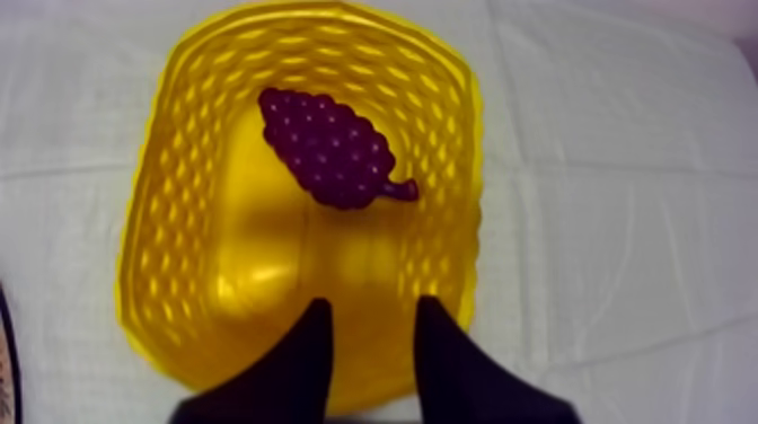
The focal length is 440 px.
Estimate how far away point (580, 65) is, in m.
0.384
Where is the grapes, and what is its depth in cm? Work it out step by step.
Pixel: (326, 147)
Opposite edges: (295, 178), (369, 122)
Apparent size = √((369 − 295)² + (178 − 122)²) = 93 px
Physical size ≈ 6.4 cm
Distance from the camera = focal length × physical size ÷ apparent size = 440 × 6.4 ÷ 93 = 30.3 cm
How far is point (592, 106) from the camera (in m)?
0.375
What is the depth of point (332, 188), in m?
0.292
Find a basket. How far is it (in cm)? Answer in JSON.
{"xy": [181, 226], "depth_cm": 24.5}
